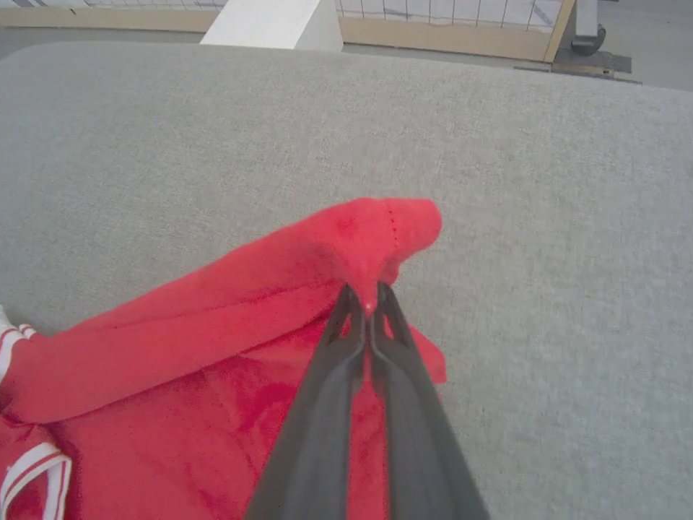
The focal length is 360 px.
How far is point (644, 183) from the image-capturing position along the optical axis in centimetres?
22.1

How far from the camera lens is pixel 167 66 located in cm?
36.0

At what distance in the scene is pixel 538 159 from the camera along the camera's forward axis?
241 mm

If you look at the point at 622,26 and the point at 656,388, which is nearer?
the point at 656,388

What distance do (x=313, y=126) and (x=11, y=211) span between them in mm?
281

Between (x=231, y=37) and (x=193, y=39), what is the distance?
0.34 m

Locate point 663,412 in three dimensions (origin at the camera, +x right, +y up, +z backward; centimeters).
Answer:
(16.0, -7.7, -17.1)

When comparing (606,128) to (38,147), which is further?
(38,147)

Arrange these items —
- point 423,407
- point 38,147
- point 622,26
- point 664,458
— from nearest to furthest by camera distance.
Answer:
point 423,407 → point 664,458 → point 38,147 → point 622,26

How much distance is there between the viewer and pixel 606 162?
232 mm

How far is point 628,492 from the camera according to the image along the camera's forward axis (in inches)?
6.39

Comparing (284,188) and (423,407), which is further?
(284,188)

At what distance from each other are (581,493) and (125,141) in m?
0.41

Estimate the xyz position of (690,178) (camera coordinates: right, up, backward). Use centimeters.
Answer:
(22.2, 5.3, -21.8)

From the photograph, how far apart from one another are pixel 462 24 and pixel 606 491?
2.628ft

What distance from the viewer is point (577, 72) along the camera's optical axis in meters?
0.66

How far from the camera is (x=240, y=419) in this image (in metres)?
0.20

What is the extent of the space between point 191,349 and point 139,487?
9.9cm

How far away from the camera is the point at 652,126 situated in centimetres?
24.0

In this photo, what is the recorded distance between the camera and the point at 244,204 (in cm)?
26.5

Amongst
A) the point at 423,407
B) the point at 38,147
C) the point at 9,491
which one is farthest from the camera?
the point at 38,147

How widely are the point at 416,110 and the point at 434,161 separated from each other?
0.177ft

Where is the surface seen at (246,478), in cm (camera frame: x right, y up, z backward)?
(-5.4, -11.9, -19.4)
